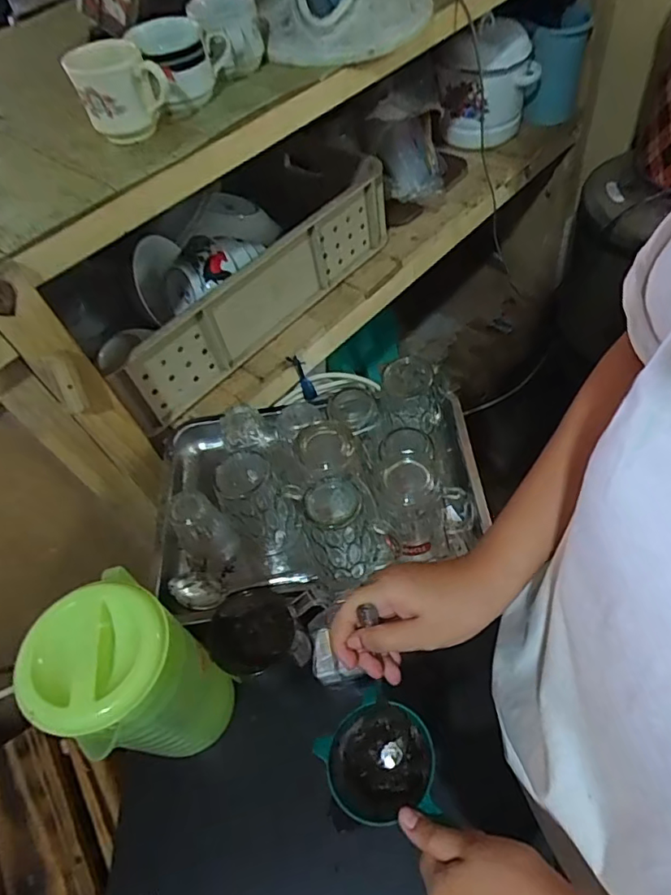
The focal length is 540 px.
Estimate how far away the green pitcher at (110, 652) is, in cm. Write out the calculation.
Edge pixels: (51, 604), (193, 756)
True size ≈ 17.7 cm
Apparent size = √((193 − 51)² + (756 − 604)²) = 208 px
Depth = focal length × true size ÷ apparent size = 540 × 17.7 ÷ 208 = 46.0 cm
